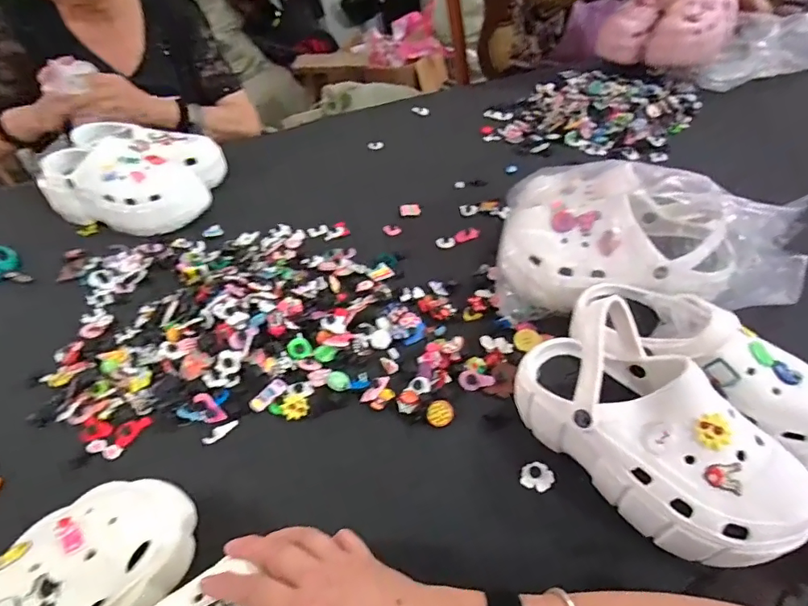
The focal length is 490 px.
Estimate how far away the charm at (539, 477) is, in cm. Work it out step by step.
Edges: (519, 477), (555, 477)
True size ≈ 3.3 cm
Apparent size = 555 - 519 = 36 px
Distance from the camera = focal length · true size / apparent size = 490 · 3.3 / 36 = 44.9 cm
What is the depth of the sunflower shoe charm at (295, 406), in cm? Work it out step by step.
Edges: (280, 406), (309, 406)
True size ≈ 3.1 cm
Apparent size = 309 - 280 = 29 px
Distance from the camera = focal length · true size / apparent size = 490 · 3.1 / 29 = 52.4 cm
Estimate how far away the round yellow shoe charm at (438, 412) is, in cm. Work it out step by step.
Edges: (425, 413), (454, 413)
True size ≈ 3.0 cm
Apparent size = 454 - 425 = 29 px
Distance from the camera = focal length · true size / apparent size = 490 · 3.0 / 29 = 50.7 cm
